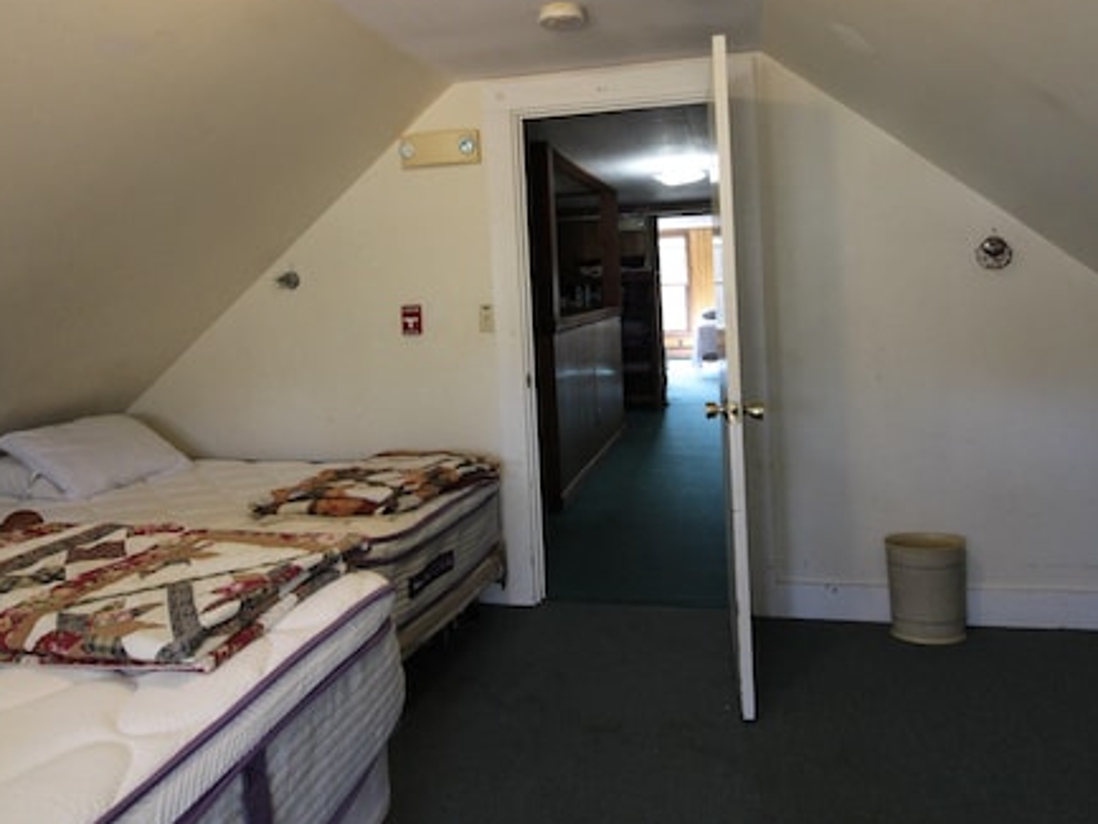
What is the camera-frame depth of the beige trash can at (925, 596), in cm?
277.1
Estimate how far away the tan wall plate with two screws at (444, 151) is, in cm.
329.9
